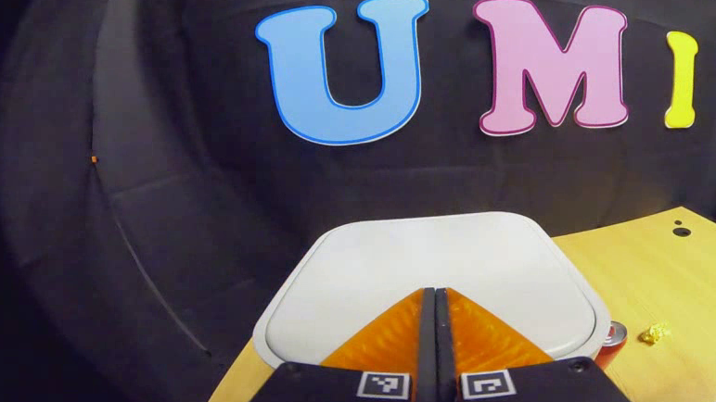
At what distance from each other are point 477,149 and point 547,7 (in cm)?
36.7

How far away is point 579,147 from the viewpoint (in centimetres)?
48.8

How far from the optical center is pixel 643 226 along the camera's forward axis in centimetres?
51.3

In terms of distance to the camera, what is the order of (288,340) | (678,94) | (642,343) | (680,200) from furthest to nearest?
(680,200) > (678,94) > (642,343) > (288,340)

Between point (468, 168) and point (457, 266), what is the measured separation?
40.8 centimetres

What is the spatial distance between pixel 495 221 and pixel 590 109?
0.439m

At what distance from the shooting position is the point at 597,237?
0.559 metres

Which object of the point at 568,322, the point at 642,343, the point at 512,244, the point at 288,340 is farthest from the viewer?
the point at 642,343

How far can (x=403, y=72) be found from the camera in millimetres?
482

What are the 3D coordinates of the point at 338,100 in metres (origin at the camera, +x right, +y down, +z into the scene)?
(-0.043, -0.213, 0.535)

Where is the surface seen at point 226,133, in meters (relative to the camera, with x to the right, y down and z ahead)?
(-0.309, -0.157, 0.619)

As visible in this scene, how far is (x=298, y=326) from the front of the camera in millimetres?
166

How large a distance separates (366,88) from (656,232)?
2.696ft

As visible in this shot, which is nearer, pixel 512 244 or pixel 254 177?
pixel 512 244

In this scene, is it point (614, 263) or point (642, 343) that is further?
point (614, 263)

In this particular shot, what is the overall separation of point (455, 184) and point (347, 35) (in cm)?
40.7

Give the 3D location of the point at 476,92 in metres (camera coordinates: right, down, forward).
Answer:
(0.215, -0.230, 0.484)

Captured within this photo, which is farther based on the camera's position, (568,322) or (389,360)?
(568,322)

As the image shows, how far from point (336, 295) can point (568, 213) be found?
64.0 centimetres

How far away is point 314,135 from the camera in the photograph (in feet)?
1.885

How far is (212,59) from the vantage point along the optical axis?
52.4 centimetres

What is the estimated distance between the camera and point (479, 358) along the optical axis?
3.41 inches

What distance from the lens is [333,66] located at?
502mm
